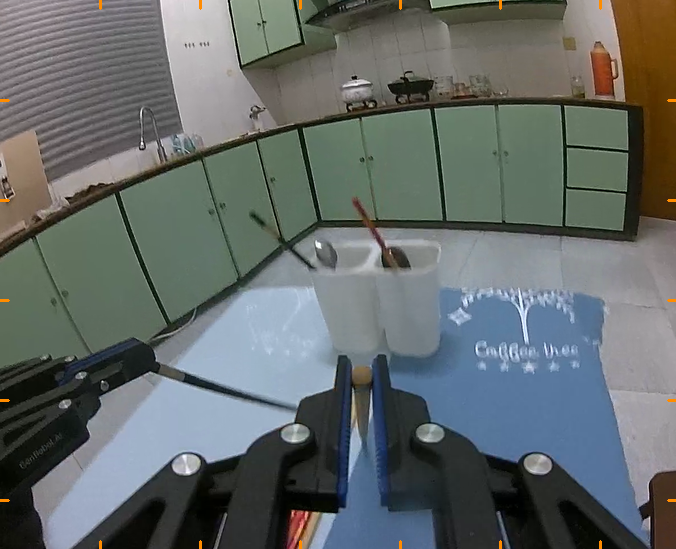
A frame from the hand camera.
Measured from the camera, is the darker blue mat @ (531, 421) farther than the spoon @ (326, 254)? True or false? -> false
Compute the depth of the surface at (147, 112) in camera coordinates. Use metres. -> Roughly 1.72 m from the viewpoint.
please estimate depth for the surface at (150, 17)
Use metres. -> It's roughly 1.62 m from the lens.
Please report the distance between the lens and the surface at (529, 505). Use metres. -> Its depth is about 0.05 m.
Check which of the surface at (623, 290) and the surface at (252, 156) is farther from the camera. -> The surface at (252, 156) is the more distant one.
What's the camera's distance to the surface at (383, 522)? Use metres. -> The camera is 0.23 m from the surface at (383, 522).
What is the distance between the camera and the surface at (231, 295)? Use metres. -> Approximately 1.85 m.
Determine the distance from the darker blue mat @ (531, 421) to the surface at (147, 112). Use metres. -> Somewhere around 2.27 m.
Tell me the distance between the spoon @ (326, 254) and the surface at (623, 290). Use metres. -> Roughly 1.44 m in a straight line.
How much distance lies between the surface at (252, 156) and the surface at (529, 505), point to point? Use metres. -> That's roughly 2.10 m.
